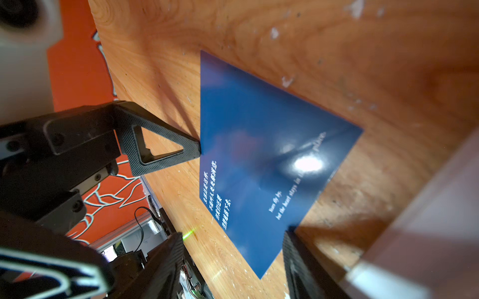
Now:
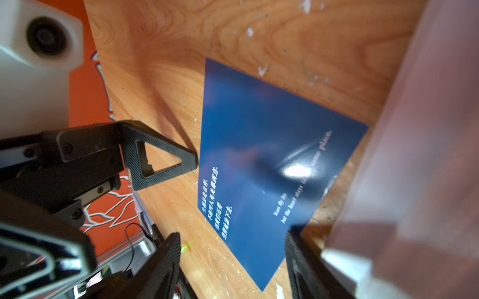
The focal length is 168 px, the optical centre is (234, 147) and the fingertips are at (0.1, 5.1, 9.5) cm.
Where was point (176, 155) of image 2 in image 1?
[178, 142]
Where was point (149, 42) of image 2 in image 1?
[152, 29]
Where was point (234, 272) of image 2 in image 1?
[240, 270]
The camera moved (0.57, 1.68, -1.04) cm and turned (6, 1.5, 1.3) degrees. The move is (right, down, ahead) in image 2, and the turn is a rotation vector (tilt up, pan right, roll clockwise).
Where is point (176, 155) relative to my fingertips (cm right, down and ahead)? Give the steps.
Same point in image 1: (178, 142)
Lens distortion: small
Without the rotation = (178, 142) rotated by (-6, -1.5, -1.3) degrees = (173, 161)
Parallax in y = 161 - 155 = 6 px, too small to triangulate
Estimated depth ~ 16.0 cm
Right of the camera = (x - centre x) * depth / focal length = (176 - 234) * 16.0 / 168 = -5.5 cm
Down from the camera = (y - centre y) * depth / focal length = (155 - 147) * 16.0 / 168 = 0.8 cm
Offset = (right, down, depth) - fingertips = (-5.5, 0.8, 16.0) - (0.1, 5.1, 9.5) = (-5.6, -4.3, 6.5) cm
Would the fingertips close on that exact spot? no
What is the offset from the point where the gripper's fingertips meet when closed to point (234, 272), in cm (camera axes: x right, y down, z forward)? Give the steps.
Same point in image 1: (240, 270)
Lens distortion: small
Without the rotation = (240, 270) rotated by (-6, -1.5, -1.3) degrees = (239, 299)
Parallax in y = 299 - 272 = 27 px
Pixels from centre = 299 - 147 = 152 px
Depth = (focal length * move down - pixels from centre * move ahead) / parallax = (168 * 1.68 - 152 * (-1.04)) / 27 = (282.24 - (-158.08)) / 27 = 440.32 / 27 = 16.3 cm
Right of the camera ~ -0.1 cm
Down from the camera ~ 11.4 cm
Offset = (right, down, depth) - fingertips = (-0.1, 11.4, 16.3) - (0.1, 5.1, 9.5) = (-0.2, 6.3, 6.8) cm
Would the fingertips close on that exact spot? no
